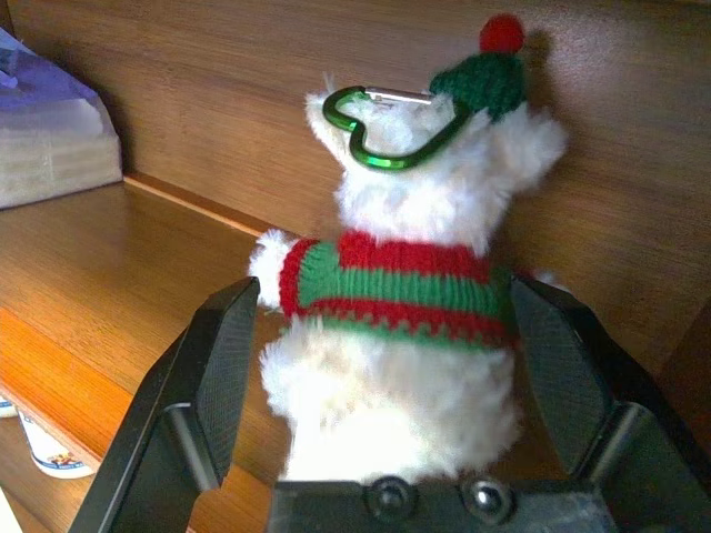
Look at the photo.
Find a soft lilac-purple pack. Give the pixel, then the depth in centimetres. (51, 122), 27.2cm
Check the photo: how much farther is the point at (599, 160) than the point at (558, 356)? 8.3cm
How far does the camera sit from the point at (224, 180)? 29.2cm
